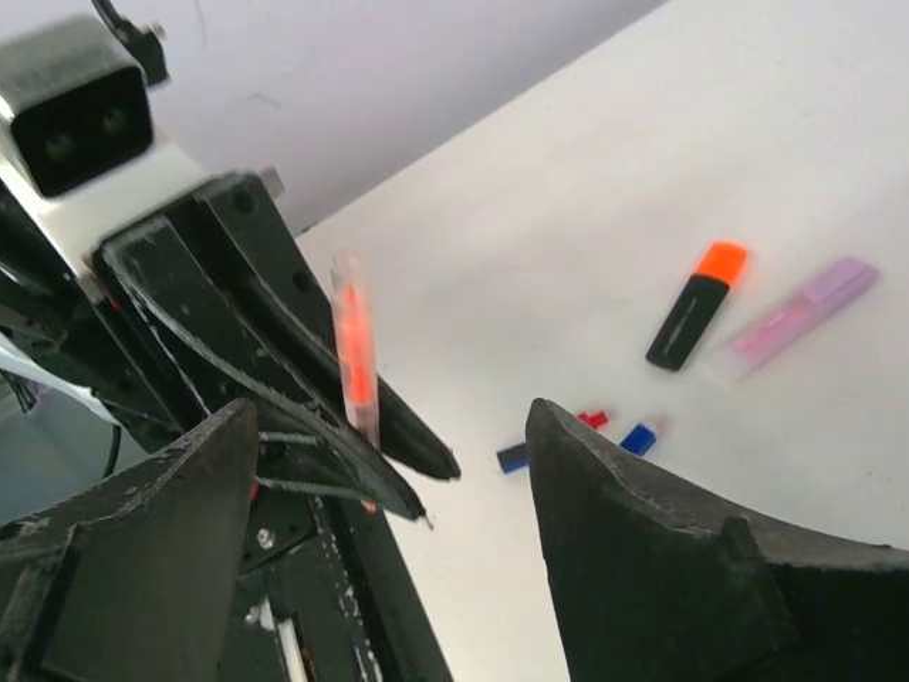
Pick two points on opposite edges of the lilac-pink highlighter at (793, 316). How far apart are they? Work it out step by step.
True size ≈ 11.9 cm
Edge pixels: (714, 374), (867, 263)
Apparent size = √((867 − 714)² + (374 − 263)²) = 189 px
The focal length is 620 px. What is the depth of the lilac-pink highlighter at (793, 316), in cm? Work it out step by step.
Depth = focal length × true size / apparent size = 620 × 11.9 / 189 = 39.0 cm
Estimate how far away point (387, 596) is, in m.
0.41
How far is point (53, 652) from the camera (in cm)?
6.1
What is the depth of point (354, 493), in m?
0.20
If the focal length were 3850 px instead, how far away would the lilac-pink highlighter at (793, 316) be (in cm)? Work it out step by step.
Depth = focal length × true size / apparent size = 3850 × 11.9 / 189 = 242.4 cm
